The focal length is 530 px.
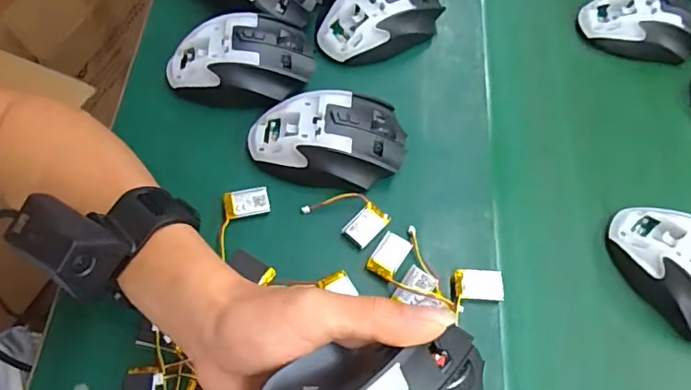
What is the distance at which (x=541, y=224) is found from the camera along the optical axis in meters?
0.408

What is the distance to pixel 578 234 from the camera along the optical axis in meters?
0.408

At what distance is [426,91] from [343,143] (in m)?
0.109

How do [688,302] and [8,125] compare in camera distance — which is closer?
[8,125]

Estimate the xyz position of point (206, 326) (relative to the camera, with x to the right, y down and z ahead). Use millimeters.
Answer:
(-65, 62, 246)

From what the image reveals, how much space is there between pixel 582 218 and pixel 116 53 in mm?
1076

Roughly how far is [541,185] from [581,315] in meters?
0.103

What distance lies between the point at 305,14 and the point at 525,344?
1.025 feet

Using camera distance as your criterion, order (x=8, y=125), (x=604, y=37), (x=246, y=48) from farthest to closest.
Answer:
1. (x=604, y=37)
2. (x=246, y=48)
3. (x=8, y=125)

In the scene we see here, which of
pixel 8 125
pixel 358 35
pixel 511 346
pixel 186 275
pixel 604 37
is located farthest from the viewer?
pixel 604 37

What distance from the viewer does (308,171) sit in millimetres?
390

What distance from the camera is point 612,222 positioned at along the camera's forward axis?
1.347 feet

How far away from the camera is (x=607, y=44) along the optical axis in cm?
49.4

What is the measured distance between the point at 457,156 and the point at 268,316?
25.0cm

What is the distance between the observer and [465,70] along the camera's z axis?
470 mm

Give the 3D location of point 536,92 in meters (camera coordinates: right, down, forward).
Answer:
(0.169, -0.091, 0.475)

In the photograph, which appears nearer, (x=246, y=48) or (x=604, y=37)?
(x=246, y=48)

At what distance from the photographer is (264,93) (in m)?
0.409

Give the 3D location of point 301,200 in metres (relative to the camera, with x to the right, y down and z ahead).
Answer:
(-0.033, 0.004, 0.395)

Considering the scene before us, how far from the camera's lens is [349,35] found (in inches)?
18.04

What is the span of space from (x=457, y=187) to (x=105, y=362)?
10.92 inches

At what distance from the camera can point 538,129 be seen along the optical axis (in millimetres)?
454

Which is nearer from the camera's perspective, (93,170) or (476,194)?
(93,170)
